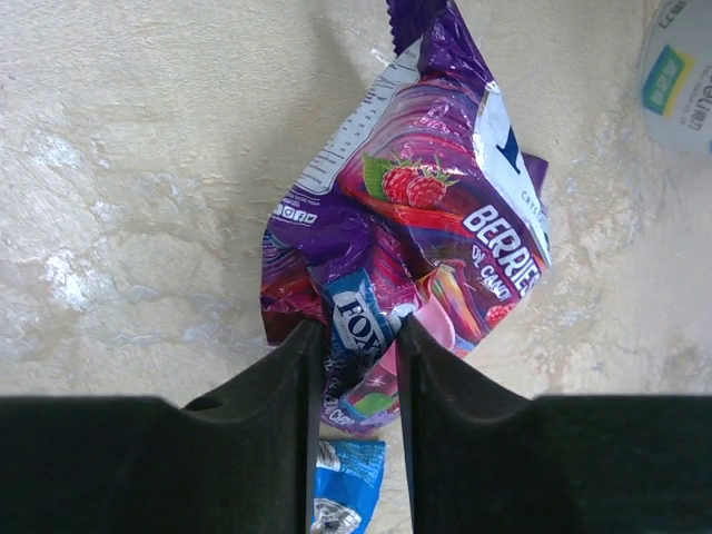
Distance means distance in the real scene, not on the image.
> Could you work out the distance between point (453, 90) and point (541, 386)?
The distance separating point (453, 90) and point (541, 386) is roughly 0.216 m.
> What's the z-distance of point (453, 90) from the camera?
The distance from the camera to point (453, 90) is 0.119 m.
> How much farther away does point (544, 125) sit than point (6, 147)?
How much farther point (544, 125) is than point (6, 147) from the camera: 0.073 m.
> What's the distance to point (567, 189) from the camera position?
The depth of point (567, 189) is 0.224 m.
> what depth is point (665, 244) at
Point (665, 244) is at a depth of 0.272 m.
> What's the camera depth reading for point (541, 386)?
In this image, the depth of point (541, 386) is roughly 0.274 m.
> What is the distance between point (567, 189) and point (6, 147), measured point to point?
The Euclidean distance from point (567, 189) to point (6, 147) measures 0.234 m.
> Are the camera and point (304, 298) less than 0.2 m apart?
yep
